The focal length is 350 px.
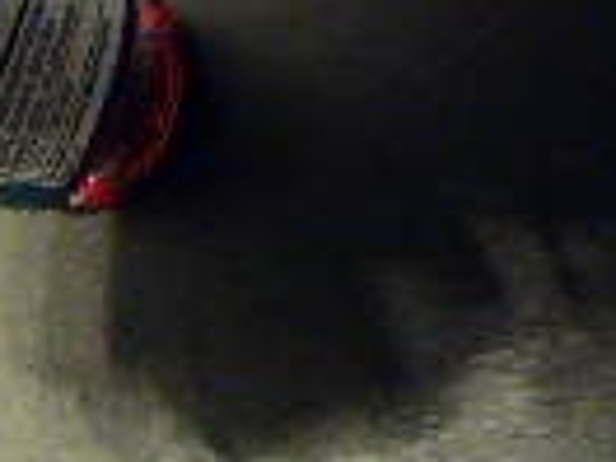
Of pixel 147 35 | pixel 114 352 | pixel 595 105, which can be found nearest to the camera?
pixel 595 105

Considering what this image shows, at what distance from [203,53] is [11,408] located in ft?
0.640

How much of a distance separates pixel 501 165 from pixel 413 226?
1.9 cm

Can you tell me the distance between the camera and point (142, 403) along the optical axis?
9.6cm

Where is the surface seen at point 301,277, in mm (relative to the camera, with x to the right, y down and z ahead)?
(-1, 10, 76)

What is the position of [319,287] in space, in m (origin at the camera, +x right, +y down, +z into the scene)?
(0.002, 0.011, 0.075)

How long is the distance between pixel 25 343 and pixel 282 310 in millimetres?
133

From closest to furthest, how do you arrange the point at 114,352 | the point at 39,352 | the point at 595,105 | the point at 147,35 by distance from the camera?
the point at 595,105
the point at 147,35
the point at 114,352
the point at 39,352

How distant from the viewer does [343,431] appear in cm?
7.1

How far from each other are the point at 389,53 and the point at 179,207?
0.065 metres

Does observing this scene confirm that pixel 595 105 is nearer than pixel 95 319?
Yes

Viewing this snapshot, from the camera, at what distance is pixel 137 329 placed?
0.097 metres

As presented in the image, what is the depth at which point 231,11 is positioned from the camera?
8.6 centimetres

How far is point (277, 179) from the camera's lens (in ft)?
0.260

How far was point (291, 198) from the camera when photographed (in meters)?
0.078

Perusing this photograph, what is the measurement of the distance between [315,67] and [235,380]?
7.4 cm

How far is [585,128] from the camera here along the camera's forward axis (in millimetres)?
51

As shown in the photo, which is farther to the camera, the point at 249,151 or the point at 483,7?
the point at 249,151

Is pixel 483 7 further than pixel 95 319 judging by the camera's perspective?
No

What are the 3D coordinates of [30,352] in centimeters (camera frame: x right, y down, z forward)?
(-11.6, 6.1, 12.9)

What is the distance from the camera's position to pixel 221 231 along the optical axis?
8.6 cm

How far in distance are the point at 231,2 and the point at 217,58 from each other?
1.8 centimetres

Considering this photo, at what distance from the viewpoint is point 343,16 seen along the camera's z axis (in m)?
0.071
